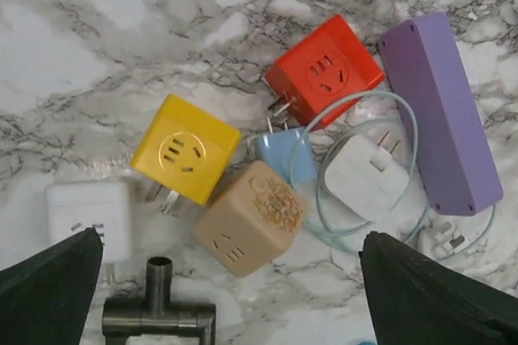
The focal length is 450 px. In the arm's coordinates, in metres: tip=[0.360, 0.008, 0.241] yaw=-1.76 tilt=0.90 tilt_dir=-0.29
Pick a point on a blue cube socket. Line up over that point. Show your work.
Blue cube socket: pixel (273, 146)
Going straight down, the gripper lands at: (214, 217)
Error right in the picture ≈ 0.047 m
Error up in the picture ≈ 0.053 m
Picture right, in the arm's axes = (cos(yaw), sin(yaw)) = (cos(-1.76), sin(-1.76)) = (-0.188, -0.982)
Picture up, in the arm's axes = (-sin(yaw), cos(yaw)) = (0.982, -0.188)
Move = error right × picture right + error up × picture up = 0.047 × (-0.188, -0.982) + 0.053 × (0.982, -0.188) = (0.043, -0.056) m
Goal = tip + move = (0.360, 0.008) + (0.043, -0.056) = (0.403, -0.048) m
Length of the move = √(0.043² + (-0.056)²) = 0.071 m
Lined up to begin with (within 0.02 m)? 0.071 ≥ 0.02, so no
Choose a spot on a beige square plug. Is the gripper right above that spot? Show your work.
Beige square plug: pixel (253, 222)
Going straight down, the gripper lands at: (214, 217)
Error right in the picture ≈ 0.025 m
Error up in the picture ≈ -0.002 m
Picture right, in the arm's axes = (cos(yaw), sin(yaw)) = (cos(-1.76), sin(-1.76)) = (-0.188, -0.982)
Picture up, in the arm's axes = (-sin(yaw), cos(yaw)) = (0.982, -0.188)
Move = error right × picture right + error up × picture up = 0.025 × (-0.188, -0.982) + (-0.002) × (0.982, -0.188) = (-0.007, -0.024) m
Goal = tip + move = (0.360, 0.008) + (-0.007, -0.024) = (0.353, -0.016) m
Length of the move = √((-0.007)² + (-0.024)²) = 0.025 m
Lined up (within 0.02 m)? 0.025 ≥ 0.02, so no
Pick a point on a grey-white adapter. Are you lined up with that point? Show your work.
Grey-white adapter: pixel (361, 175)
Going straight down, the gripper lands at: (214, 217)
Error right in the picture ≈ 0.122 m
Error up in the picture ≈ 0.032 m
Picture right, in the arm's axes = (cos(yaw), sin(yaw)) = (cos(-1.76), sin(-1.76)) = (-0.188, -0.982)
Picture up, in the arm's axes = (-sin(yaw), cos(yaw)) = (0.982, -0.188)
Move = error right × picture right + error up × picture up = 0.122 × (-0.188, -0.982) + 0.032 × (0.982, -0.188) = (0.008, -0.126) m
Goal = tip + move = (0.360, 0.008) + (0.008, -0.126) = (0.368, -0.118) m
Length of the move = √(0.008² + (-0.126)²) = 0.126 m
Lined up (within 0.02 m)? 0.126 ≥ 0.02, so no
